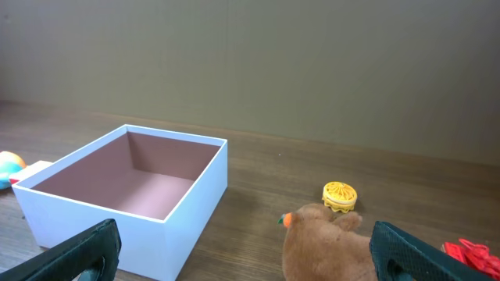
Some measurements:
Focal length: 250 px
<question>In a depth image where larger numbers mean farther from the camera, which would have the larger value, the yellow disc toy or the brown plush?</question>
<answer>the yellow disc toy</answer>
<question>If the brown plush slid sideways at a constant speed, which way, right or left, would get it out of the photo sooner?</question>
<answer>right</answer>
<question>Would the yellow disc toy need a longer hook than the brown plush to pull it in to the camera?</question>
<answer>yes</answer>
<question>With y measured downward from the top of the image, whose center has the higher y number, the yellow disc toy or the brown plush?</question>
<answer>the brown plush</answer>
